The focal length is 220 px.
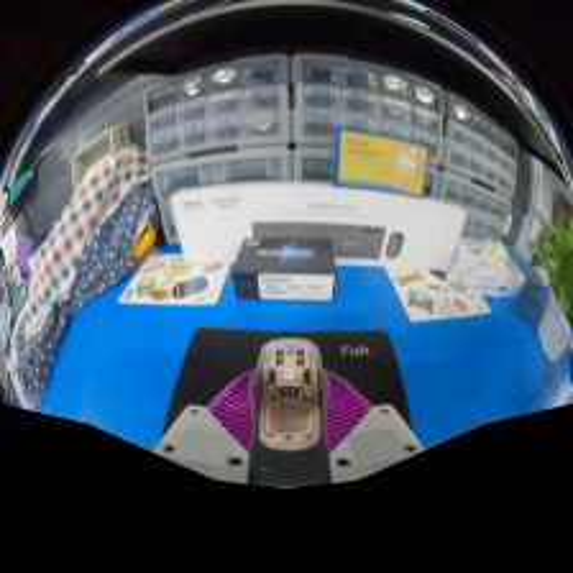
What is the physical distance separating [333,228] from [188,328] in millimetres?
274

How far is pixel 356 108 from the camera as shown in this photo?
0.889ft

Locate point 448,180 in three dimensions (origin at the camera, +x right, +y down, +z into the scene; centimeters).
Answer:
(32.7, -21.3, 32.1)

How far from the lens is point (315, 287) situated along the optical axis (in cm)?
31.6

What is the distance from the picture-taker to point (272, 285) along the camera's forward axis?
1.038 ft

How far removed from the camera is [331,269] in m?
0.307

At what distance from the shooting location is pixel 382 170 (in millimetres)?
282

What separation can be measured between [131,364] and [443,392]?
0.410 m

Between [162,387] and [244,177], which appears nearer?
[162,387]

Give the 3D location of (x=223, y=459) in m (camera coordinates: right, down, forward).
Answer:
(-0.024, 0.065, 0.062)

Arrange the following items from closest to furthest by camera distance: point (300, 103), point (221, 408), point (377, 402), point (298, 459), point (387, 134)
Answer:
1. point (221, 408)
2. point (298, 459)
3. point (377, 402)
4. point (300, 103)
5. point (387, 134)

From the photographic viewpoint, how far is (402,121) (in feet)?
0.886

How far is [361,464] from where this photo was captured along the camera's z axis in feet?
0.188

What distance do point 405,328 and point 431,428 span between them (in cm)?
15.2

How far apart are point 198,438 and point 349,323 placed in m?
0.256

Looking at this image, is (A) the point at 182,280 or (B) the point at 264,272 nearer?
(B) the point at 264,272

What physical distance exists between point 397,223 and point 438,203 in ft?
0.325

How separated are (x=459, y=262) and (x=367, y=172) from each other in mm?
262

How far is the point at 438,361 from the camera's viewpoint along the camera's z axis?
0.235 meters

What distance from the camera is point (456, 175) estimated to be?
0.310m

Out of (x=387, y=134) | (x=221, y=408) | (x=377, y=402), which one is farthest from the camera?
(x=387, y=134)

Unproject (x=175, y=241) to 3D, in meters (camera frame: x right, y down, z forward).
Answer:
(-0.253, -0.100, 0.456)

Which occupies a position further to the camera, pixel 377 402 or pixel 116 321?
pixel 116 321
